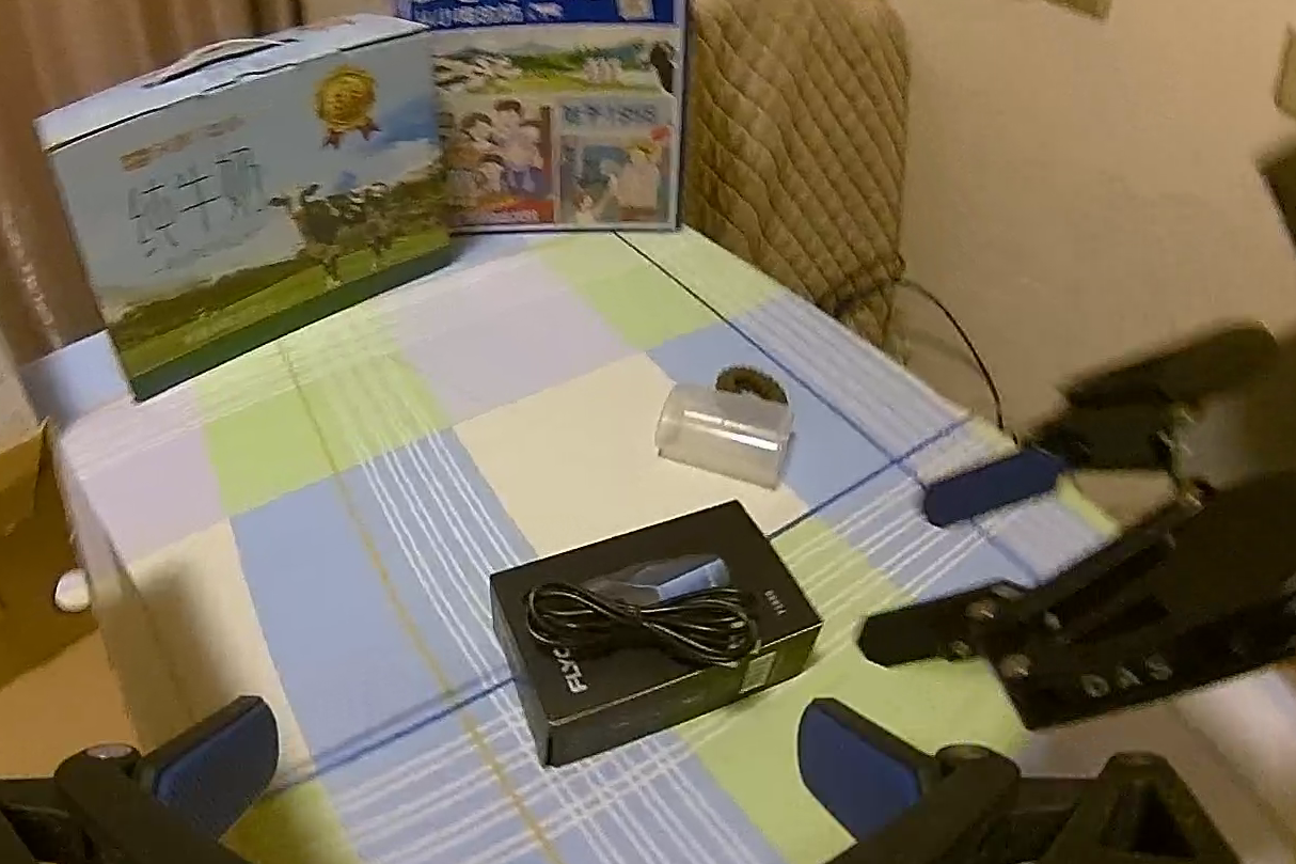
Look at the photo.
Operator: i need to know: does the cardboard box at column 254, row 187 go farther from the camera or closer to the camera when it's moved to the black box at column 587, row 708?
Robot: Closer.
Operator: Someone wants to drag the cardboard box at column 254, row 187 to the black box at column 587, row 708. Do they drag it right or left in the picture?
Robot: Right.
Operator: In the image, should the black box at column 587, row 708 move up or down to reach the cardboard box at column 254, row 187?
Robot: Up.
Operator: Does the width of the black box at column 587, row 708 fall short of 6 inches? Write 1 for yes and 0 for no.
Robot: 1
